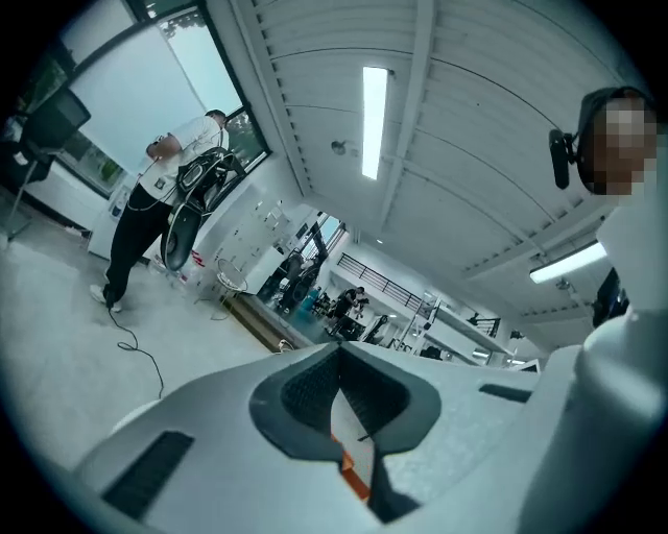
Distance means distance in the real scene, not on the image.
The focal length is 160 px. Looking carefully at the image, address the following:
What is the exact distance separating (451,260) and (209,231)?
168.68 inches

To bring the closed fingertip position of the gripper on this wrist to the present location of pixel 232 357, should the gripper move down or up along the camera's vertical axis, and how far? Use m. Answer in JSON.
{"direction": "down", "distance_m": 0.918}

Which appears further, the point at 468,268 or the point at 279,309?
the point at 279,309

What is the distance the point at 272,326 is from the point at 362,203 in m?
2.81

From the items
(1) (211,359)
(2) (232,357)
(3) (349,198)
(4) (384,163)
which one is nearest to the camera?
(1) (211,359)

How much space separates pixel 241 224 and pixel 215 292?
1160 millimetres

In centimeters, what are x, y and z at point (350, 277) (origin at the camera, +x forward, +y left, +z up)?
(642.1, -56.8, -50.8)

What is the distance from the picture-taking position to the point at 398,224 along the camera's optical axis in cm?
288.8

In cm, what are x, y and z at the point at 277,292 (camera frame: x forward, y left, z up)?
(445.9, 174.7, -79.9)

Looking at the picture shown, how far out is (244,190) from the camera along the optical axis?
87.28 inches

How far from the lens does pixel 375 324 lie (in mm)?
2890

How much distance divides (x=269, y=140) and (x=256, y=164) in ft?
1.62

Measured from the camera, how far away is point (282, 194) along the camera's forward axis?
10.003 ft

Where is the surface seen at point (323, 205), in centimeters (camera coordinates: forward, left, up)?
(352.6, 30.9, 139.0)

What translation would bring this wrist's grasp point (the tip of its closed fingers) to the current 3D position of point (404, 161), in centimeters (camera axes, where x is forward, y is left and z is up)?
(139.1, -75.5, 122.8)

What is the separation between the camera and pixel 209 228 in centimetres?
203.2

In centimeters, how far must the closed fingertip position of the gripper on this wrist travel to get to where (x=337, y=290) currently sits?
665.2

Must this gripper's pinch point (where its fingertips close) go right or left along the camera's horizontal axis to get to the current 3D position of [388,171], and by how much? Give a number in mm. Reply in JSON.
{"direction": "right", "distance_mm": 736}

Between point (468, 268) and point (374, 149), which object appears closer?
point (374, 149)

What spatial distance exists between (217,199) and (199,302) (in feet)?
5.41

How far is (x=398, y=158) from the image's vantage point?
1494 millimetres

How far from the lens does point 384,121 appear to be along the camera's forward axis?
43.90 inches

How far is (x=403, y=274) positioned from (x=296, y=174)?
543.5 cm

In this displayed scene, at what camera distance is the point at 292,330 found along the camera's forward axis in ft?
9.31

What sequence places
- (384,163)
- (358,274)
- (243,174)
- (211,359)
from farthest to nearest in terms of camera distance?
(358,274) > (243,174) > (384,163) > (211,359)

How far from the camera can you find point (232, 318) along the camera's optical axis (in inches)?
82.60

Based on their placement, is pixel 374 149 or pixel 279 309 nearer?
pixel 374 149
